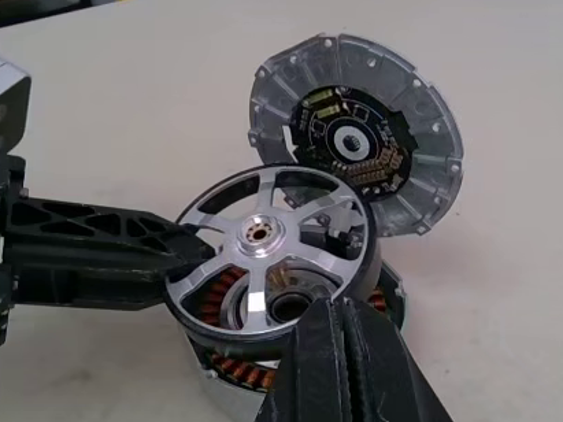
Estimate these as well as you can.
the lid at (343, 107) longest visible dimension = 9.0 cm
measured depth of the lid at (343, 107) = 21.2 cm
